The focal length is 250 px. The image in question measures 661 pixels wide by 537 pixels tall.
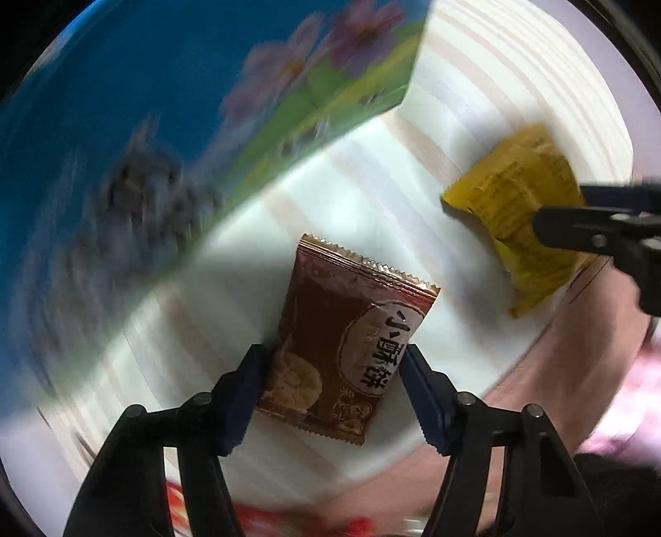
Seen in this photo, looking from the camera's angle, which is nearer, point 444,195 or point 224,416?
point 224,416

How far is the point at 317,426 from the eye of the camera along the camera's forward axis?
0.11 meters

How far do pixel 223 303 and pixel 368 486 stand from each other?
13.3cm

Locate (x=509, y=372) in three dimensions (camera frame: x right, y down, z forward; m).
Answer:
(0.102, 0.052, 0.113)

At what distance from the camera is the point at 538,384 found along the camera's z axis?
11.5 cm

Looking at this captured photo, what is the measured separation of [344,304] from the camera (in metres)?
0.10

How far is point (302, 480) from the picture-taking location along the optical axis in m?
0.11

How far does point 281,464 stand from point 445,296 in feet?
0.41

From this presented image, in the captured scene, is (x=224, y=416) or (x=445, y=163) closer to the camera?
(x=224, y=416)

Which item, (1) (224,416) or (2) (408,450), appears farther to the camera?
(2) (408,450)

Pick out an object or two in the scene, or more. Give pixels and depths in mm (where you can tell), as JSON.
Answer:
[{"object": "blue box", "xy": [124, 136]}, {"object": "yellow packet", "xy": [521, 207], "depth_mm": 96}, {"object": "brown biscuit packet", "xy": [343, 339], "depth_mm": 101}]

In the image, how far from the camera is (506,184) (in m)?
0.10

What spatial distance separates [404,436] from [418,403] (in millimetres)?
44

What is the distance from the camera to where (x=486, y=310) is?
114mm

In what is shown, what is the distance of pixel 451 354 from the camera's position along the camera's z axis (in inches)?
4.46

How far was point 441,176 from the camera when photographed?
0.371ft

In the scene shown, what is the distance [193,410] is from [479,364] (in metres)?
0.13

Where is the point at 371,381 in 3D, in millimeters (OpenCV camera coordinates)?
(17, 43, 103)
